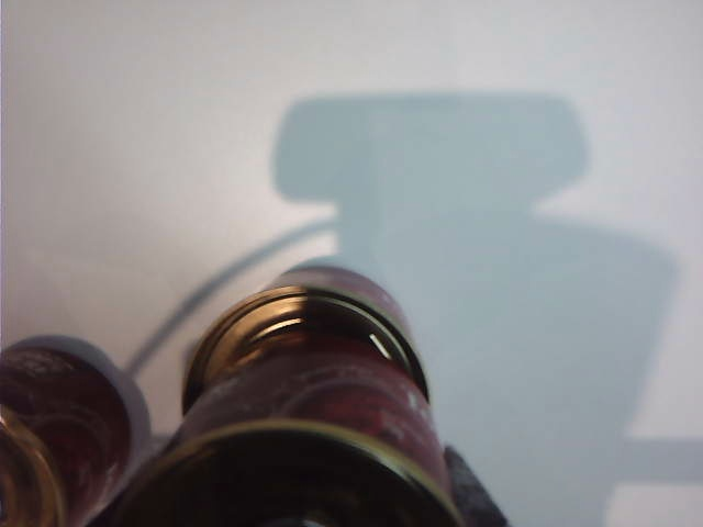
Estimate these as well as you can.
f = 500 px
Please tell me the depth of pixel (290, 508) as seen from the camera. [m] 0.070 metres
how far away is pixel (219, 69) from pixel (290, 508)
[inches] 4.4 inches
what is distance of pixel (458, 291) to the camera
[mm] 140 millimetres
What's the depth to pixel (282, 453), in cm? 6.8 centimetres
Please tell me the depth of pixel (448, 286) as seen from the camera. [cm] 14.0 centimetres
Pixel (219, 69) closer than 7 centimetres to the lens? Nope
